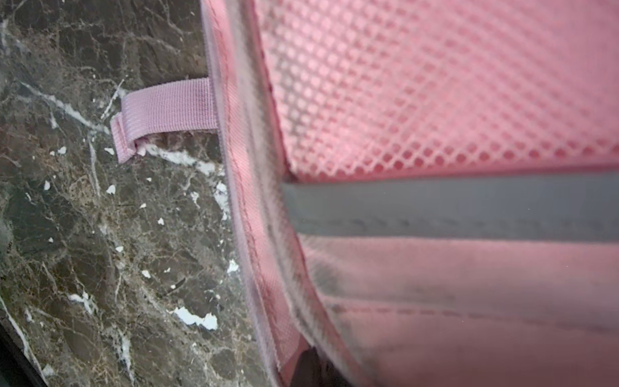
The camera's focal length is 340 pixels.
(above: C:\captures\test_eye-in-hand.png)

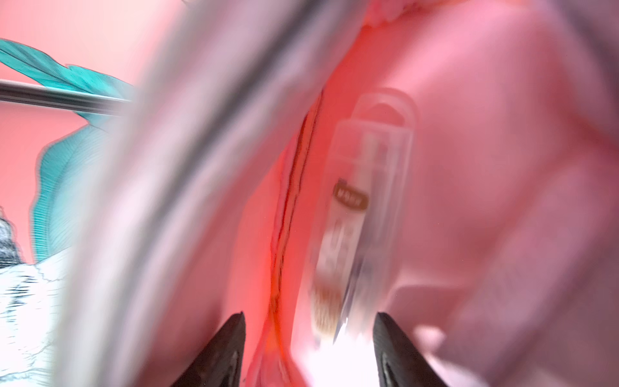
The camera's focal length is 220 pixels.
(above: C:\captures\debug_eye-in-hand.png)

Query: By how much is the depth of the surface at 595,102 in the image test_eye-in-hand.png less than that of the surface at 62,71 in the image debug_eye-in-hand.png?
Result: 45.2 cm
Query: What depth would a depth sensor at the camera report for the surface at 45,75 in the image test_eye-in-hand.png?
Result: 24.3 cm
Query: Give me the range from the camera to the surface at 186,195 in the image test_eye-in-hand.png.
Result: 19.5 cm
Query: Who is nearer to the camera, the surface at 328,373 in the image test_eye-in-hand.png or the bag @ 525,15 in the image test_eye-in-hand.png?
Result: the bag @ 525,15 in the image test_eye-in-hand.png
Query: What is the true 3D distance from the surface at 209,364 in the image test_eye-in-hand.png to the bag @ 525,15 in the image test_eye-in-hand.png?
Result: 20.8 cm
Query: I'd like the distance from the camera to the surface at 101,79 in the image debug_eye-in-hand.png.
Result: 53.0 cm
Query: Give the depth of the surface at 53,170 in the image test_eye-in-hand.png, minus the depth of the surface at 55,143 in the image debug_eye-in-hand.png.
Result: -31.2 cm
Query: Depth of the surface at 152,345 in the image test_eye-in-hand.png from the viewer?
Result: 21.9 cm
